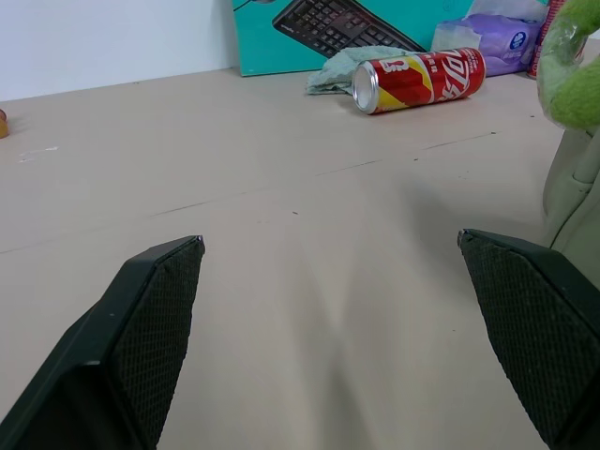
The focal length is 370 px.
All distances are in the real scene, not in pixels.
line length the point at x=396, y=272 to the point at x=233, y=226:
4.3 inches
the point at x=396, y=272 depth (from camera):
8.1 inches
range the point at x=583, y=186 to the point at x=274, y=362:
6.1 inches
distance from camera to the point at x=233, y=226:
9.7 inches
depth at the point at x=22, y=111:
17.7 inches
sensor-to-point at x=489, y=16 distance:
18.6 inches
